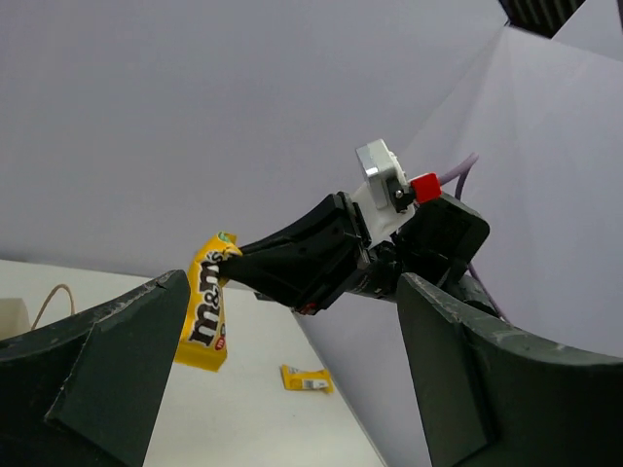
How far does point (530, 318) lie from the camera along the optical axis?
761 millimetres

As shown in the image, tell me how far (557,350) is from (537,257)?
2.682ft

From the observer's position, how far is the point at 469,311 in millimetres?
99

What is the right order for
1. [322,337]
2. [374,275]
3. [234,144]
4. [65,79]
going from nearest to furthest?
[374,275] → [65,79] → [234,144] → [322,337]

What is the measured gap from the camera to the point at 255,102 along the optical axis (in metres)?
0.767

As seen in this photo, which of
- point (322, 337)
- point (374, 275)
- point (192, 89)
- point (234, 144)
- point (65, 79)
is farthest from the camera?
point (322, 337)

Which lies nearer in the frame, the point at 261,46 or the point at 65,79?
the point at 65,79

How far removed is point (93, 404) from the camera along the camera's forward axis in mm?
85

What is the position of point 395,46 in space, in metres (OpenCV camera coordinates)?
(0.201, -0.420, 0.832)

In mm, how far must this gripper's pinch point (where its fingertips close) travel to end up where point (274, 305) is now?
1010

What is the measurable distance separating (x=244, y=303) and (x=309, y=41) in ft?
2.206

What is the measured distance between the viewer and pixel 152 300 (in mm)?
116

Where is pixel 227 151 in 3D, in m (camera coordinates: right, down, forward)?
(-0.162, -0.183, 0.809)

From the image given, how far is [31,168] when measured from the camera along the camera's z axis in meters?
0.652

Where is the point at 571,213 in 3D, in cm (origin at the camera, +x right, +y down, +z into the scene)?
(52.5, -4.7, 74.0)

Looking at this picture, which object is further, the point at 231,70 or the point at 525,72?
the point at 525,72

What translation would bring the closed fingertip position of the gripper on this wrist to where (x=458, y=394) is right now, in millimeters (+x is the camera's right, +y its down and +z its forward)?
(42, 21, -59)

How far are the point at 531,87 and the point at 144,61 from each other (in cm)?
80.4

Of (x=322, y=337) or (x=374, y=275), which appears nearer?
(x=374, y=275)

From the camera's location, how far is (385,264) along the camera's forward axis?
0.359 meters

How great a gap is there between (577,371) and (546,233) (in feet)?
2.786

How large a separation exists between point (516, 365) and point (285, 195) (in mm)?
912

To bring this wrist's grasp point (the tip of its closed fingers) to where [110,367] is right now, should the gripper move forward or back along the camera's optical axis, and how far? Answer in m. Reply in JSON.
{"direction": "back", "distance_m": 0.057}

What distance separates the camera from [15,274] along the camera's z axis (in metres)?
0.711

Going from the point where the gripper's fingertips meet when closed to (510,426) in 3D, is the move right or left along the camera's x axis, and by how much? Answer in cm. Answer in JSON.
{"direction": "right", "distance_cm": 4.2}

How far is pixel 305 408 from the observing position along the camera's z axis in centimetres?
87.4

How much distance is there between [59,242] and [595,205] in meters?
1.047
